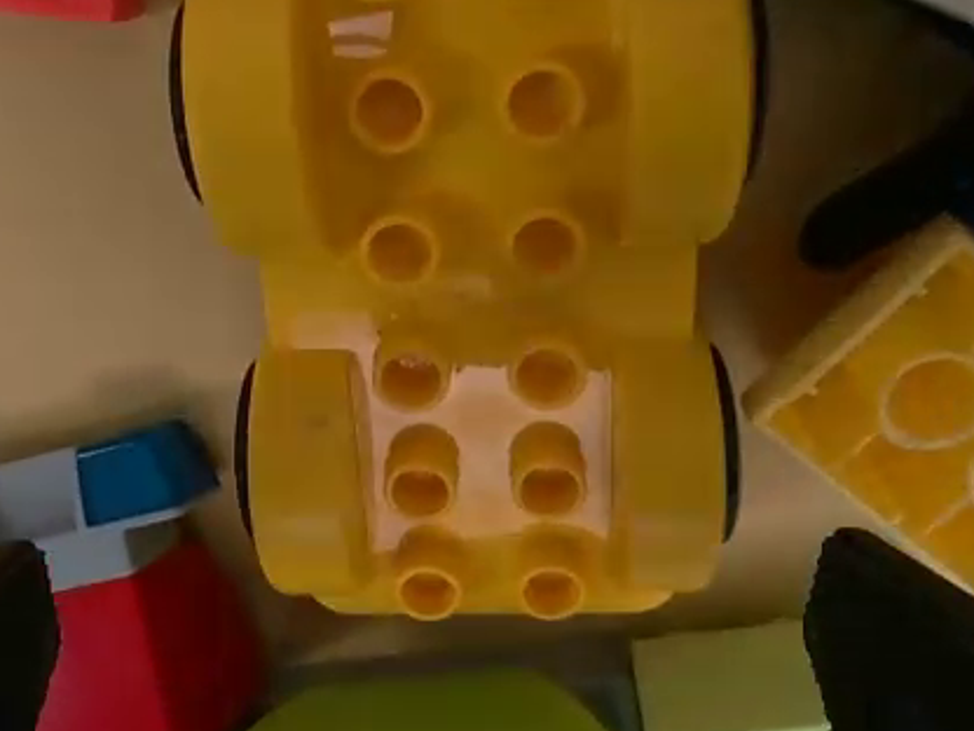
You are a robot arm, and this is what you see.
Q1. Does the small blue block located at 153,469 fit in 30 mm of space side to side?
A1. Yes.

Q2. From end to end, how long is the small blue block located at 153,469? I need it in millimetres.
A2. 19 mm.

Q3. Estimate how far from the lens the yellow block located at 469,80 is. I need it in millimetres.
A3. 99 mm.

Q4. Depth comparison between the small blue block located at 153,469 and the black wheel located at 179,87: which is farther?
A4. The small blue block.

